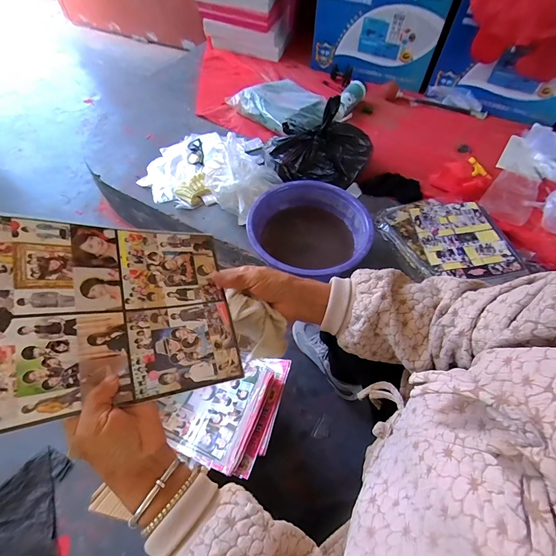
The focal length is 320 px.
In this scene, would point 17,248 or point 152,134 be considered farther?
point 152,134

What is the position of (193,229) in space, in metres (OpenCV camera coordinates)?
(-0.230, -0.130, 0.870)

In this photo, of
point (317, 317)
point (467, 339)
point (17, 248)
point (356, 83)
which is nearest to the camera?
point (17, 248)

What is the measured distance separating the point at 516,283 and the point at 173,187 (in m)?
0.87

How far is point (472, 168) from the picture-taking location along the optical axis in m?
1.02

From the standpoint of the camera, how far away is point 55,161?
1.26m

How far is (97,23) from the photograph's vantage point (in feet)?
6.17

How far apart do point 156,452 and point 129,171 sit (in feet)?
3.02

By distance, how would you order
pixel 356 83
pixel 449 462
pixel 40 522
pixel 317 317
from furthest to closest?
1. pixel 356 83
2. pixel 40 522
3. pixel 317 317
4. pixel 449 462

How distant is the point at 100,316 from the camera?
1.008 ft

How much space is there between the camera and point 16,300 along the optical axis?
0.27m

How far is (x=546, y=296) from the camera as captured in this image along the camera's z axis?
227 mm

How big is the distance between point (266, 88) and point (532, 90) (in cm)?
100.0

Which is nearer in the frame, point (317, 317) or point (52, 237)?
point (52, 237)

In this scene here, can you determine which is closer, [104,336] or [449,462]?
[449,462]

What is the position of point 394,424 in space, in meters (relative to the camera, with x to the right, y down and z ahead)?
(0.123, 0.155, 0.326)

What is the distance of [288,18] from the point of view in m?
1.34

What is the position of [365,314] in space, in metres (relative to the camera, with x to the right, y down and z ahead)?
(0.100, 0.042, 0.361)

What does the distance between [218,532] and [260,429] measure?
30.6cm

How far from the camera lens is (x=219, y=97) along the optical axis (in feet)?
4.33

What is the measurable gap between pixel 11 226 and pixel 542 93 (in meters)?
1.70

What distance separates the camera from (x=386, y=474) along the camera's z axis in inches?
10.62

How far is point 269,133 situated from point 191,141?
0.864 feet
